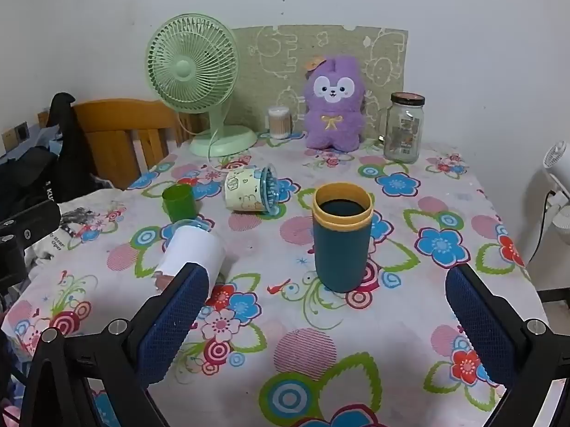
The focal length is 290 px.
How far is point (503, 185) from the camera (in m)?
0.74
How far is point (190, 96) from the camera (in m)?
0.51
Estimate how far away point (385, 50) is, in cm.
62.0
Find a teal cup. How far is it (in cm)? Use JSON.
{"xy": [342, 239], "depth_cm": 25.7}
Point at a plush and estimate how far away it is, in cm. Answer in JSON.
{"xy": [335, 103], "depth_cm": 60.3}
